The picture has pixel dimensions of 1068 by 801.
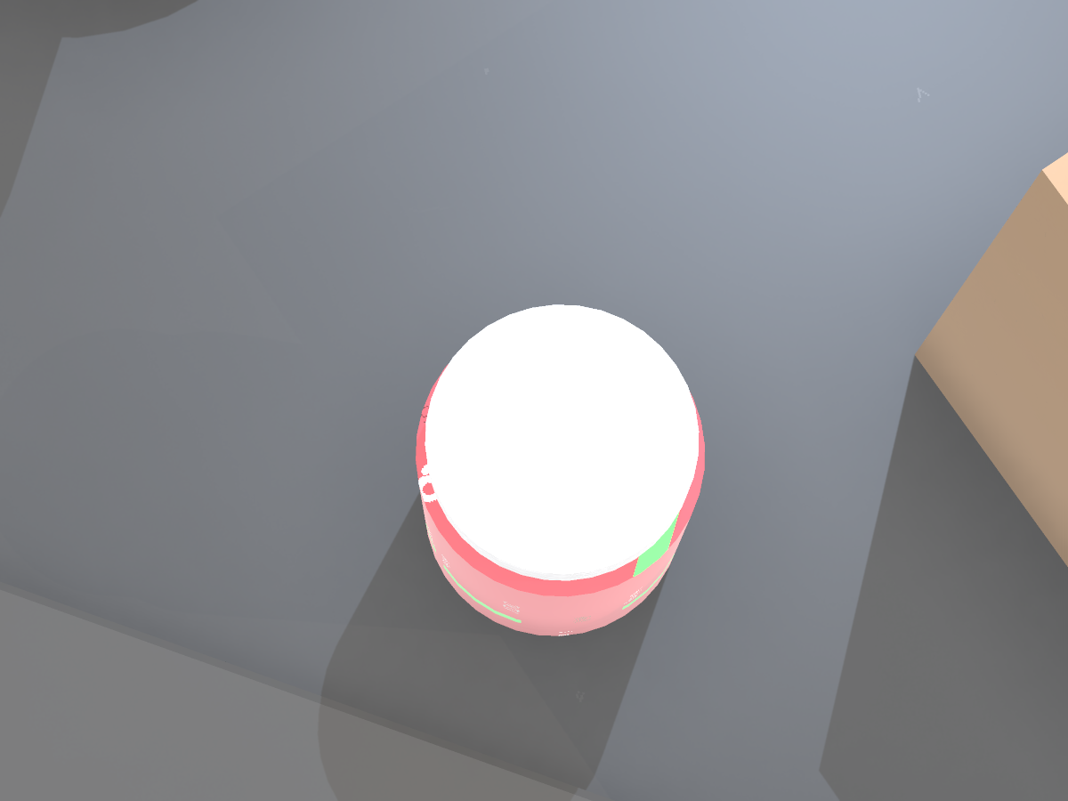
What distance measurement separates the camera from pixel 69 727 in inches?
26.49

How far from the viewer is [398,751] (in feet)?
2.206

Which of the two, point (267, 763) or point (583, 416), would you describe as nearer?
point (583, 416)

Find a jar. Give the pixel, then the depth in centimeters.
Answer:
[558, 468], 59.4 centimeters

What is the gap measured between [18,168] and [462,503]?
189 millimetres

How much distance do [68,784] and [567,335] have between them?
0.581ft

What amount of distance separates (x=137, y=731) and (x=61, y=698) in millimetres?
21

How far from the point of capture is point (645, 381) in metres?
0.598

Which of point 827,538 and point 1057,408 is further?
point 827,538

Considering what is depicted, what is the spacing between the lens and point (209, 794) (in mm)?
670

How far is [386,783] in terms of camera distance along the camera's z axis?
671 millimetres

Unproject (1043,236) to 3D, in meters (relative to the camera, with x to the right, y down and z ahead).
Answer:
(0.105, -0.034, 0.562)

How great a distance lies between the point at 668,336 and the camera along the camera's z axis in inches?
27.81

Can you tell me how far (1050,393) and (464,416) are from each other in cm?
13.5

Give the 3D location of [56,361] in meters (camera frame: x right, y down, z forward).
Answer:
(-0.123, -0.010, 0.703)

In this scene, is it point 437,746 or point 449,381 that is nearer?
point 449,381

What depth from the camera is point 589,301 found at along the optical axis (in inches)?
27.87

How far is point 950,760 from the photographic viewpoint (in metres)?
0.686
